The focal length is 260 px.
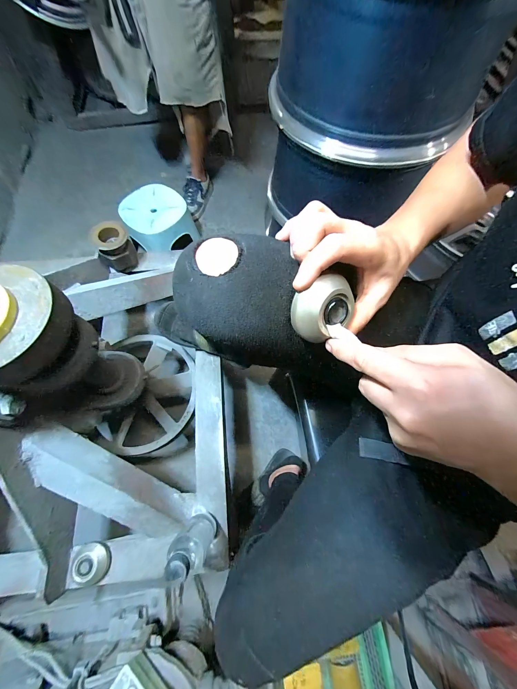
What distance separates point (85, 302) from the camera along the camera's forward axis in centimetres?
53.2

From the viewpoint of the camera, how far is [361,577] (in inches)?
11.89

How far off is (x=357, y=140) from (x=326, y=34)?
0.571 feet

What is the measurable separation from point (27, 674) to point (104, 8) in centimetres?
138.3

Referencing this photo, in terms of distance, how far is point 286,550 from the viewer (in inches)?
13.06

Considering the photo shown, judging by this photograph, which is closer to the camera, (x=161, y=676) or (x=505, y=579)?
(x=161, y=676)

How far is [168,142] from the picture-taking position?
4.094ft

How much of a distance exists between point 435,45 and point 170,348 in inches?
32.03

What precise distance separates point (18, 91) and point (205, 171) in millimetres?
817

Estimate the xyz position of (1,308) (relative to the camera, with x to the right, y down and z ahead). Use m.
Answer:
(-0.290, -0.041, 0.288)

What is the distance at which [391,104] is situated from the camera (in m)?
0.52

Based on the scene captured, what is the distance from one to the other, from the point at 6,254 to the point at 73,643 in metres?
1.27

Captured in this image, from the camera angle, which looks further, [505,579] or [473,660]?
[505,579]

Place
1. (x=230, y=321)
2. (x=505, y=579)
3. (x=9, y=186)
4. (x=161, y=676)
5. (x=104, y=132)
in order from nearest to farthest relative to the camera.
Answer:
(x=230, y=321) → (x=161, y=676) → (x=505, y=579) → (x=9, y=186) → (x=104, y=132)

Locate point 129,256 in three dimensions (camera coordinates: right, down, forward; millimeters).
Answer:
(-340, -231, 670)

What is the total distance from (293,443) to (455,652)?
54.2cm

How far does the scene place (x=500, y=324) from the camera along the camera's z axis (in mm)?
220

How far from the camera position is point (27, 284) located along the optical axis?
1.029 ft

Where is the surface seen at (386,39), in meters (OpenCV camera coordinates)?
(0.216, -0.514, 0.430)

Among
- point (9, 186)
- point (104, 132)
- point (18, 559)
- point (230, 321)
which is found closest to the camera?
point (230, 321)

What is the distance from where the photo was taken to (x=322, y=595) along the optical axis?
0.30 m

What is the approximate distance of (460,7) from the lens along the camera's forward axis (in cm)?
39.8

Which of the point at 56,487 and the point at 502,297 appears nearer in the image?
the point at 502,297
